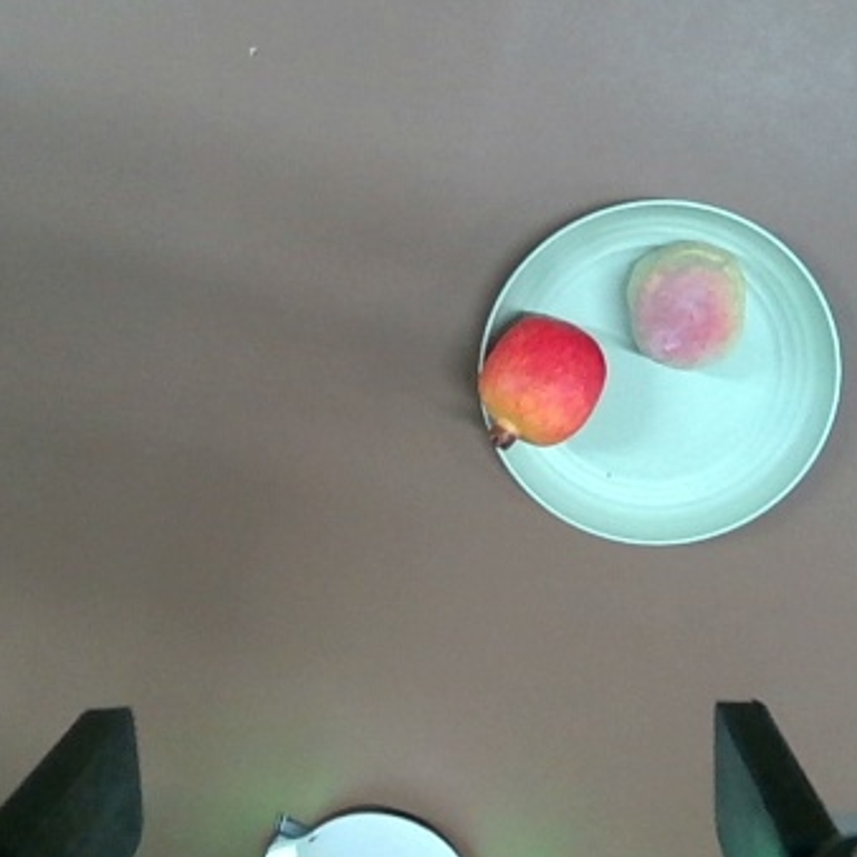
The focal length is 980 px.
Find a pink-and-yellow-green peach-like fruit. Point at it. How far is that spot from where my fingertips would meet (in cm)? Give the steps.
Where the fingertips would meet: pixel (426, 721), depth ≈ 16.4 cm
Pink-and-yellow-green peach-like fruit: pixel (683, 291), depth ≈ 56.2 cm
Ahead = object depth - fingertip depth = 56.2 - 16.4 = 39.8 cm
Right of the fingertips ≈ 12.1 cm
Down from the fingertips ≈ -10.2 cm
Distance = sqrt(ahead^2 + right^2 + down^2) = sqrt(39.8^2 + 12.1^2 + (-10.2)^2) = 42.8 cm
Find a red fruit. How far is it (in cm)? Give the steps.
Pixel: (544, 372)
Opposite edges: (536, 316), (548, 442)
Span in the image = sqrt((548 - 536)^2 + (442 - 316)^2) = 127 px
Actual span ≈ 7.6 cm
Distance from the camera = focal length * actual span / span in the image = 980 * 7.6 / 127 = 58.6 cm
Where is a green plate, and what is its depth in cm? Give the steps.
Pixel: (683, 456)
Opposite edges: (629, 202), (698, 539)
Span in the image = sqrt((698 - 629)^2 + (539 - 202)^2) = 344 px
Actual span ≈ 22.4 cm
Distance from the camera = focal length * actual span / span in the image = 980 * 22.4 / 344 = 63.8 cm
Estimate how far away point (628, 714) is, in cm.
70.6
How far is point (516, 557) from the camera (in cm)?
68.5
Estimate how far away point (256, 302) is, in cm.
65.7
